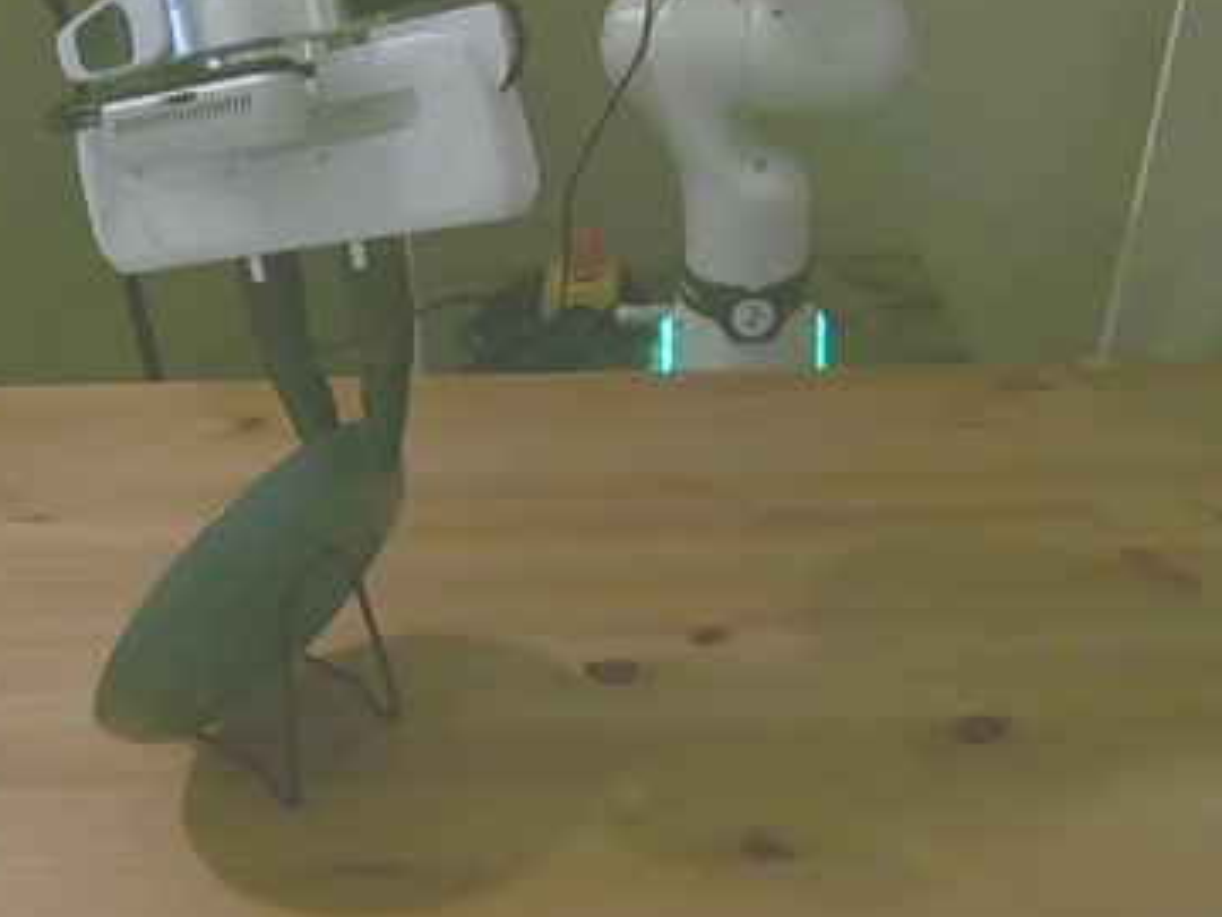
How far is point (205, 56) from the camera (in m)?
0.522
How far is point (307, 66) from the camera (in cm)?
51.8
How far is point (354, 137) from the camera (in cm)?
52.1
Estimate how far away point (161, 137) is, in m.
0.556
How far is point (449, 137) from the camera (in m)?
0.506
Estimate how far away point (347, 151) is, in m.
0.524
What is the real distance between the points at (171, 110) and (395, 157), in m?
0.103
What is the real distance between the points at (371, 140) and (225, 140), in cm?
6.9
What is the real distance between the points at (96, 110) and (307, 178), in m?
0.099
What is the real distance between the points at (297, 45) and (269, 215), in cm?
6.9
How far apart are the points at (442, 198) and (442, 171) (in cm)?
1.0
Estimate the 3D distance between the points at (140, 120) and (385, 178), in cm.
11.5
